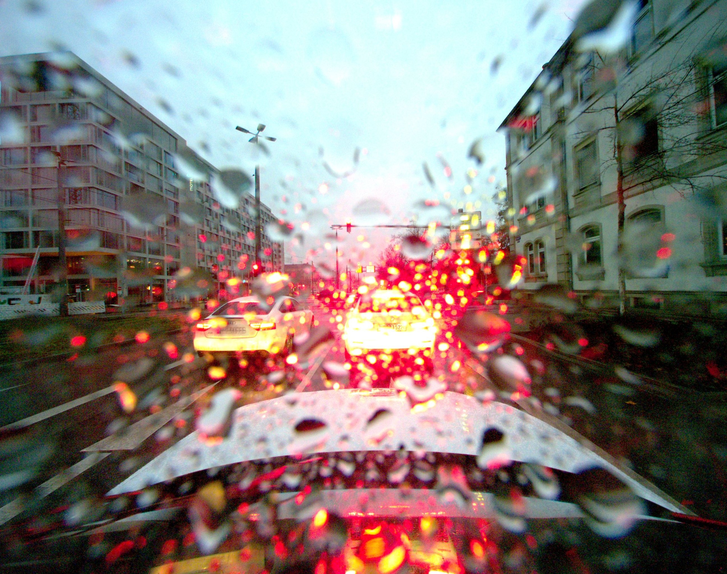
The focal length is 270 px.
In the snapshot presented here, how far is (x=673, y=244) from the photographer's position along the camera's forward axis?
8.71 m

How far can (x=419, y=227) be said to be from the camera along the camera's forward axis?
16.7 m

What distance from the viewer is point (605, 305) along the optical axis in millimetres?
11269

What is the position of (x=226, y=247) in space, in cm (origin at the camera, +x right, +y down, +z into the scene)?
(-3724, -989, 7122)

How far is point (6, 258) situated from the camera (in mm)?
44365

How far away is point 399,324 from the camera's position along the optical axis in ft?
16.4

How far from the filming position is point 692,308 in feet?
26.9

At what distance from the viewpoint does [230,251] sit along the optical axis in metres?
73.9

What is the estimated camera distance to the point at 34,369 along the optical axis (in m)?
5.60

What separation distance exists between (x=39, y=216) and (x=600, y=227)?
6540cm

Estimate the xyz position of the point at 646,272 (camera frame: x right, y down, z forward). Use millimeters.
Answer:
(9824, -473, 9621)

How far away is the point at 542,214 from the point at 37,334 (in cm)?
2424

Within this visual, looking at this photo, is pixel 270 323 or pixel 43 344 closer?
pixel 270 323

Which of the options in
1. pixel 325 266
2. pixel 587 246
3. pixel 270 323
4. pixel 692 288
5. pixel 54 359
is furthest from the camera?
pixel 325 266

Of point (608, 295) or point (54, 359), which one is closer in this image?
point (54, 359)

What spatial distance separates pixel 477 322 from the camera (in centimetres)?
1060

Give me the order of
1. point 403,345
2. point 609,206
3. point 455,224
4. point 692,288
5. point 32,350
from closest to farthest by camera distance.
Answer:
point 403,345 < point 32,350 < point 692,288 < point 609,206 < point 455,224

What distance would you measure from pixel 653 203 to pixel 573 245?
393cm

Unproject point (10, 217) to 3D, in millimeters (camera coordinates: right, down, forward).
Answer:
(-53229, -9969, 40460)

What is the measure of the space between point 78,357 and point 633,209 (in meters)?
17.5

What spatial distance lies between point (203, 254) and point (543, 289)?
67.3m

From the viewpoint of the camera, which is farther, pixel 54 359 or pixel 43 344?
pixel 43 344

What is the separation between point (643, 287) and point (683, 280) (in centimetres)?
127
